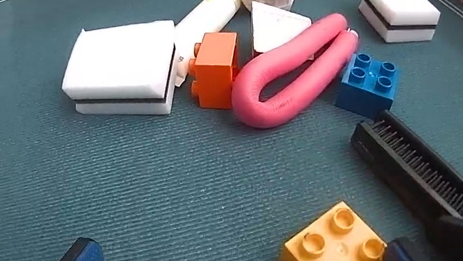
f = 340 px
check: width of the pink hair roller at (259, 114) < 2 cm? no
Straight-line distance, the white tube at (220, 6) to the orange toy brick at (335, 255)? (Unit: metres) The distance is about 0.185 m.
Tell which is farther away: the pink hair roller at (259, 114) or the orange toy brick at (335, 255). The pink hair roller is further.
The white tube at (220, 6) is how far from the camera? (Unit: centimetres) Looks like 22.6 cm.
